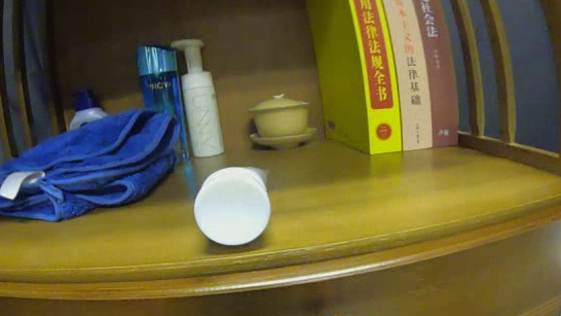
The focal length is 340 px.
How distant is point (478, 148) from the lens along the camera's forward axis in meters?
0.34

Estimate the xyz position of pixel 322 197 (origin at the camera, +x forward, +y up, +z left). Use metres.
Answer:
(0.238, -0.031, -0.030)

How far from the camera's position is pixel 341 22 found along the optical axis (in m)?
0.37

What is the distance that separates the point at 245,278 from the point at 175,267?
3.7 centimetres

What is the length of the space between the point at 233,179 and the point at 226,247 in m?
0.04

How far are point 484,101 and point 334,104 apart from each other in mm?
205

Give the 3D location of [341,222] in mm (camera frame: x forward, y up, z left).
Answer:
(190, -42, -36)

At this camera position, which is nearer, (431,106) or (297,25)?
(431,106)

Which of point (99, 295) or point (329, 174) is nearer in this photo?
point (99, 295)

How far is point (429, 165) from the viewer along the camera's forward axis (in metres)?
0.30

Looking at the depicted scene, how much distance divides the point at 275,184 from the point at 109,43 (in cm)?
39.0

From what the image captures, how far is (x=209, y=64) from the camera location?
48.7cm

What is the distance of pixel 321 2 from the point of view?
416mm

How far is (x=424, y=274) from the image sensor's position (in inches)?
6.25

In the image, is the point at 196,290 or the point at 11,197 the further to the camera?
the point at 11,197

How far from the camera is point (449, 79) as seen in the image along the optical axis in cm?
36.0

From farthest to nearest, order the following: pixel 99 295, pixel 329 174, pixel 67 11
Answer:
pixel 67 11 → pixel 329 174 → pixel 99 295

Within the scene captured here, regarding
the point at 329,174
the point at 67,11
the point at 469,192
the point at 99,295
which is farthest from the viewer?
the point at 67,11

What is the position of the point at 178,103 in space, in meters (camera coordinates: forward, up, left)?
(0.441, 0.088, 0.137)

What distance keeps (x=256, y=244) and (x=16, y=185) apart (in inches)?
8.82

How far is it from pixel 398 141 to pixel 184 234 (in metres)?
0.27

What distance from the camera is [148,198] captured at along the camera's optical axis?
28.0 cm

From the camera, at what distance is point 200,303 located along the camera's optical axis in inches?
5.71
